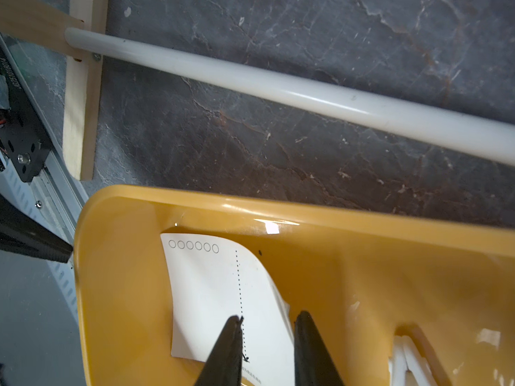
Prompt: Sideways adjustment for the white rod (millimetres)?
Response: right: 34 mm

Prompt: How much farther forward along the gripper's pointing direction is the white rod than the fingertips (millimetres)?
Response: 51 mm

